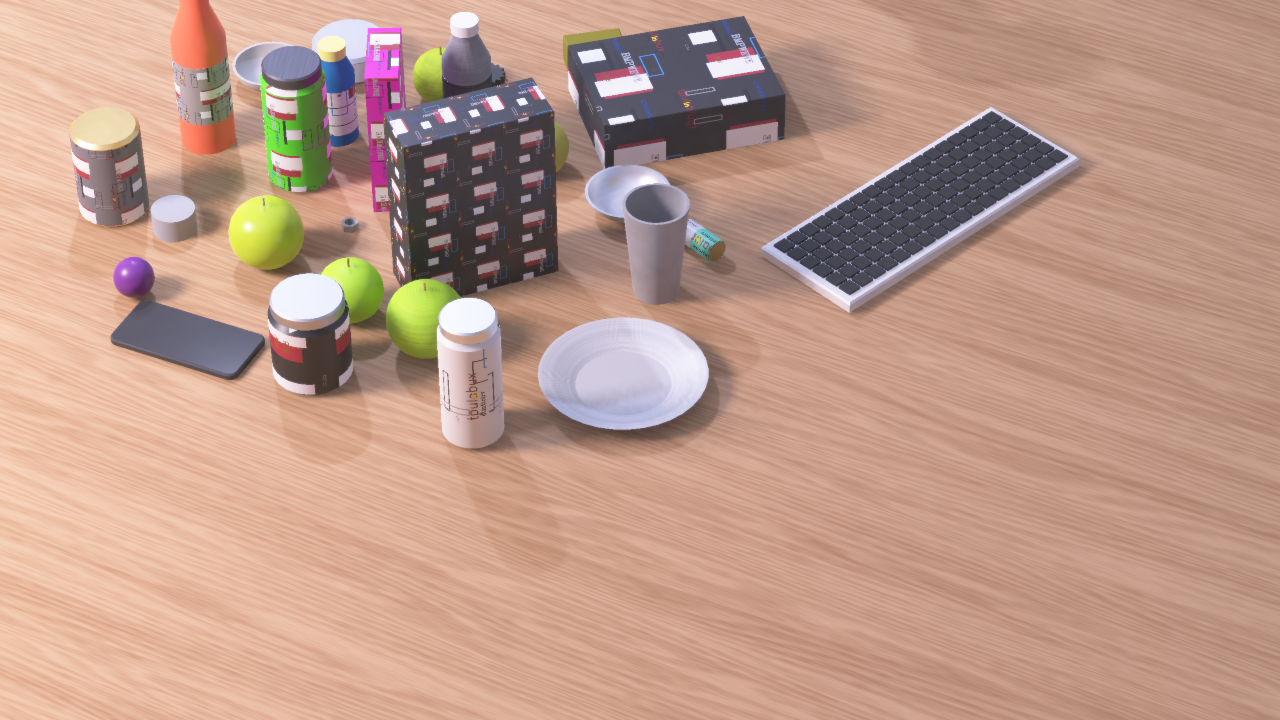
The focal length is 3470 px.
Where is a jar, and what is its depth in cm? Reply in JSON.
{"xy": [296, 119], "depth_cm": 366.9}
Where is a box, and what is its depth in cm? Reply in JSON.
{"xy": [473, 188], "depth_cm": 352.2}
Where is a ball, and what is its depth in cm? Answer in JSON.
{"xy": [133, 277], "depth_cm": 357.8}
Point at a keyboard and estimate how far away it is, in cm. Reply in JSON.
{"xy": [919, 209], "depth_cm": 368.7}
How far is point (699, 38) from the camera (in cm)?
384.7
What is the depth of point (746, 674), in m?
3.194
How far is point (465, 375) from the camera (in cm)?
335.9
